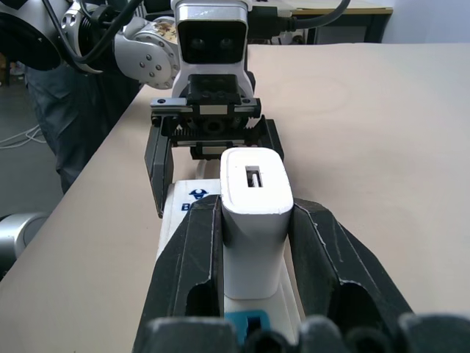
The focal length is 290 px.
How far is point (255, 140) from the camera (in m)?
0.21
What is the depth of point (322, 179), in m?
0.22
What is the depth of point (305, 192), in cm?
20.8
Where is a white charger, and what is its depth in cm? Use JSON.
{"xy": [256, 197], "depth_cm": 8.9}
